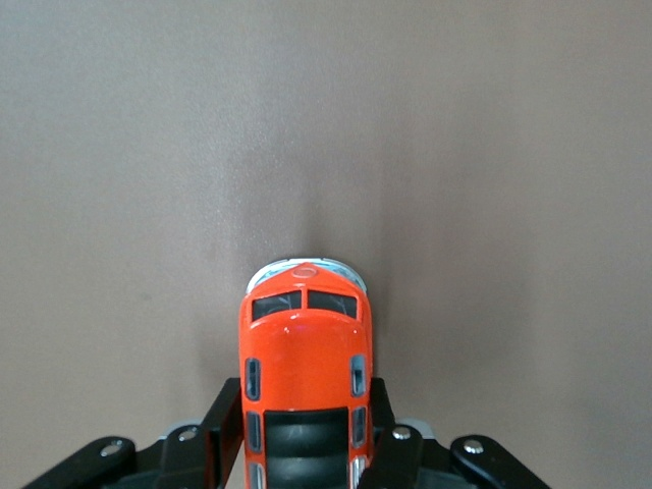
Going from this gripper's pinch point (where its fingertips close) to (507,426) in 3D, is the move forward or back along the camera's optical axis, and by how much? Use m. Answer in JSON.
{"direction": "forward", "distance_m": 0.019}

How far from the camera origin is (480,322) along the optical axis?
17.8 cm

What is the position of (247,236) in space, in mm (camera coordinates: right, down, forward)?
(-36, -5, 172)

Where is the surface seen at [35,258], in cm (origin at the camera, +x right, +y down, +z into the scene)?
(-12.8, 0.4, 17.0)

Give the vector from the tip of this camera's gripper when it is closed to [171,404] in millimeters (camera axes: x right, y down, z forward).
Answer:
(-61, 9, 14)

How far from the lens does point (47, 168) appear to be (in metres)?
0.17

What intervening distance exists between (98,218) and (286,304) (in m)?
0.10

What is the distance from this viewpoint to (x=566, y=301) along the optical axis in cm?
17.8

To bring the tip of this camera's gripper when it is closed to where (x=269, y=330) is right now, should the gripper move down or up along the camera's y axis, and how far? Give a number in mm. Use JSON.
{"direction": "up", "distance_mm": 37}

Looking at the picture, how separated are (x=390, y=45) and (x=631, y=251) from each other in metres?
0.14

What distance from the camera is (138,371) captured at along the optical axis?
0.18m

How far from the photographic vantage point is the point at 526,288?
0.580ft

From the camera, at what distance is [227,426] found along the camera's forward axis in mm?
132

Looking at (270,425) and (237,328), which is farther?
(237,328)

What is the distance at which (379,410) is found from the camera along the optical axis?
13.2 centimetres

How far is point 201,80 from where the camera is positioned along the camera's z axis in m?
0.17

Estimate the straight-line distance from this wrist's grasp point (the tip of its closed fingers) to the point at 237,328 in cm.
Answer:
4.2

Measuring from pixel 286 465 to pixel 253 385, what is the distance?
0.03m

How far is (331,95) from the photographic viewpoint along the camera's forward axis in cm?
16.6

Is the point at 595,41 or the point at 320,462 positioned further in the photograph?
the point at 595,41

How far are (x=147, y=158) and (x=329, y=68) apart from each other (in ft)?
0.28

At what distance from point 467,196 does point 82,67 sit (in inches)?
6.75

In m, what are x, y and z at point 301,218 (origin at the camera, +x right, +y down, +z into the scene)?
(-0.012, -0.013, 0.171)

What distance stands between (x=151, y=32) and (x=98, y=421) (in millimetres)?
172

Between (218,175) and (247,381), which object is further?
(218,175)
